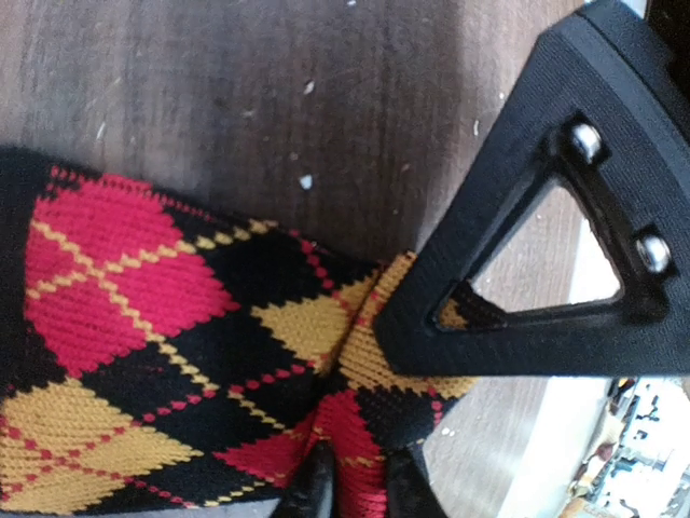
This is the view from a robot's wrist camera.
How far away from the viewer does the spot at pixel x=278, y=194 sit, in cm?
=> 7.7cm
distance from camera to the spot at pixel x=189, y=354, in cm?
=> 6.6cm
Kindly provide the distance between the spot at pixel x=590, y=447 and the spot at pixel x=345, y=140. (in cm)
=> 63.5cm
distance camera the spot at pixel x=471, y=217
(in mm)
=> 69mm
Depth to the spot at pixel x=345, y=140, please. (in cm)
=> 8.4cm
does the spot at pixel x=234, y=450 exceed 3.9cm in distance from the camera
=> yes
